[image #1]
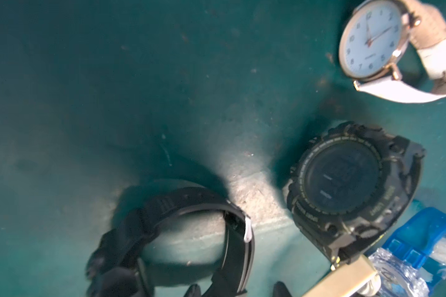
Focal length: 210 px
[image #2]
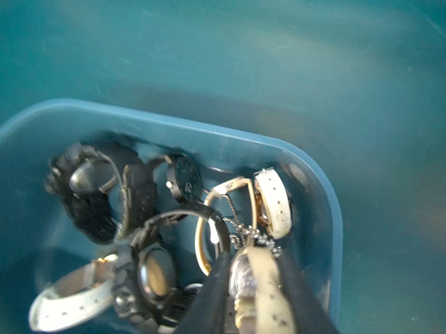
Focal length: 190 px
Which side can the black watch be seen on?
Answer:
left
